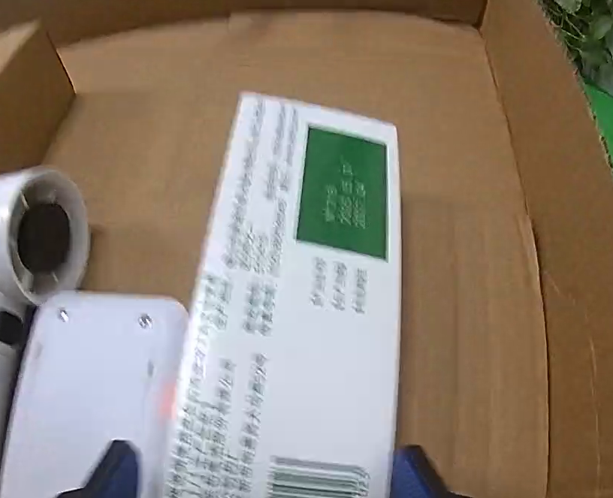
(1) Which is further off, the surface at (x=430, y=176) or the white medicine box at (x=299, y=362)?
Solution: the surface at (x=430, y=176)
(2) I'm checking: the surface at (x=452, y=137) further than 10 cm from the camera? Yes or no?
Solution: yes
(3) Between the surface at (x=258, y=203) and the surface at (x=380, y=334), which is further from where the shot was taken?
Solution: the surface at (x=258, y=203)
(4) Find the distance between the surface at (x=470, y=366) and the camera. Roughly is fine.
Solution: 16 cm
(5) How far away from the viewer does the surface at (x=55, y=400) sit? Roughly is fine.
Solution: 14 cm
